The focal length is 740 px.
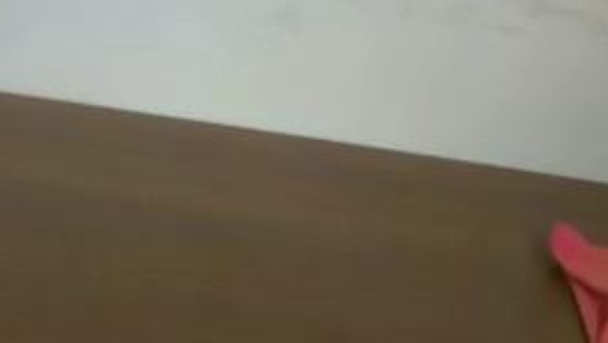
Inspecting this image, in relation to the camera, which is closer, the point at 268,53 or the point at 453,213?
the point at 453,213

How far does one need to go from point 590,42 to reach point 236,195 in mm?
296

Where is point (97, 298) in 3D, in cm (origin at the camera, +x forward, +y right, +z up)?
(40.2, -11.2, -6.9)

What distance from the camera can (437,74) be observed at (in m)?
0.597

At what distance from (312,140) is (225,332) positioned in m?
0.268

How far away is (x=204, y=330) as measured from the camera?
1.268ft

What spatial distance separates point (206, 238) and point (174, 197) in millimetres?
58

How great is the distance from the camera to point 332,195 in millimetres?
539

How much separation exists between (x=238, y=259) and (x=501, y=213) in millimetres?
209

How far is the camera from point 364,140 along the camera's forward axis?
2.063 feet

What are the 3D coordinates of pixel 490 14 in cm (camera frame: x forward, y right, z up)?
(57.2, 14.2, 11.9)

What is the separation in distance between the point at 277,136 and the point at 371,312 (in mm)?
245

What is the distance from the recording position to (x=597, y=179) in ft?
2.024

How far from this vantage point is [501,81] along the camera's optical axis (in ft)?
1.943

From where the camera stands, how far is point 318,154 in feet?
1.979

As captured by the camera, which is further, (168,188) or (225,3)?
(225,3)

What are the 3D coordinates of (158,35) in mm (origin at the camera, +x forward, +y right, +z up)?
(612, -117, 110)

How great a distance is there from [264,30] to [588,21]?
0.820ft

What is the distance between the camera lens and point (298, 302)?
41.6 cm

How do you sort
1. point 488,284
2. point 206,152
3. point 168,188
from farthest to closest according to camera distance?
point 206,152 > point 168,188 > point 488,284

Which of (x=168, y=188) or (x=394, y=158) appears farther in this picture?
(x=394, y=158)

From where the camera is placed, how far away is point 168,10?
1.979ft

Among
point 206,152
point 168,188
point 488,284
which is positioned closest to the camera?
point 488,284
